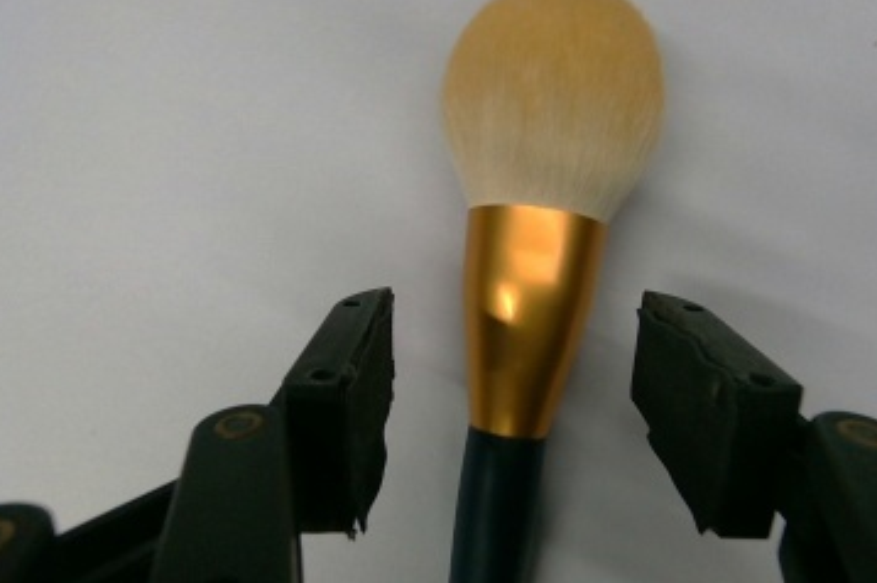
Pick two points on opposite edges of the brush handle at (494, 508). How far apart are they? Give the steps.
Physical size ≈ 1.4 cm
Edge pixels: (459, 504), (534, 513)
Apparent size = √((534 − 459)² + (513 − 504)²) = 76 px
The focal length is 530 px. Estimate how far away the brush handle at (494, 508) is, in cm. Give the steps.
Depth = focal length × physical size / apparent size = 530 × 1.4 / 76 = 9.8 cm
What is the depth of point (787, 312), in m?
0.121
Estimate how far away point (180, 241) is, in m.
0.135
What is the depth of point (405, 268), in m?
0.130
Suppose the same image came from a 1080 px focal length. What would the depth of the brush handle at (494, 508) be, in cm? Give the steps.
Depth = focal length × physical size / apparent size = 1080 × 1.4 / 76 = 19.9 cm
